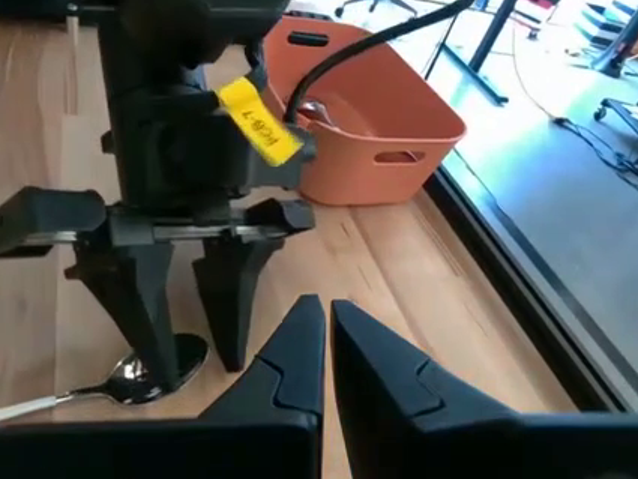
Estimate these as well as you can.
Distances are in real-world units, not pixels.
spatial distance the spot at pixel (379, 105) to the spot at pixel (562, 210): 2.089m
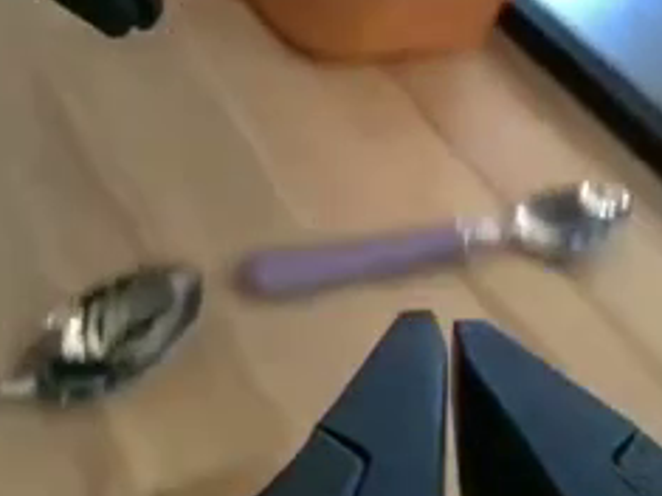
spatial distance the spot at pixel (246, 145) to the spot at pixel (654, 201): 0.186m
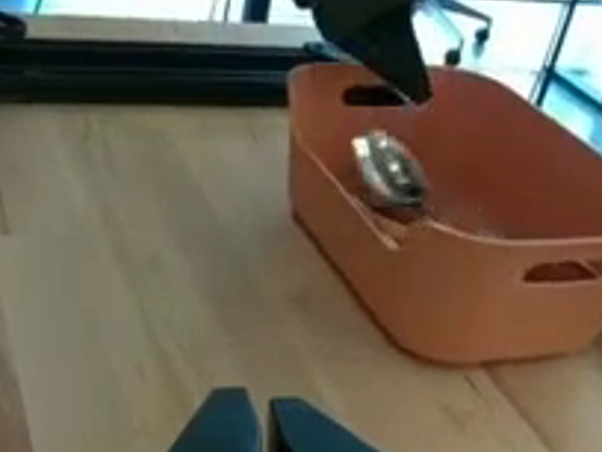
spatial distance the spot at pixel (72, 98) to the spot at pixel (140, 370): 0.296m
